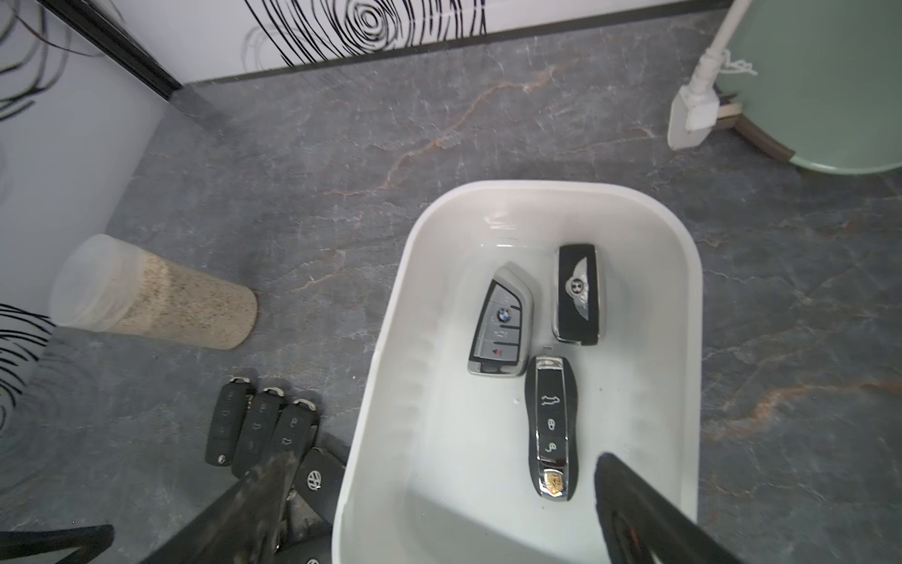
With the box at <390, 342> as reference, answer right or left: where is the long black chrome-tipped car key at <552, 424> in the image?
right

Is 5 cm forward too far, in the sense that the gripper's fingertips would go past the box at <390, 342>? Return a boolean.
False

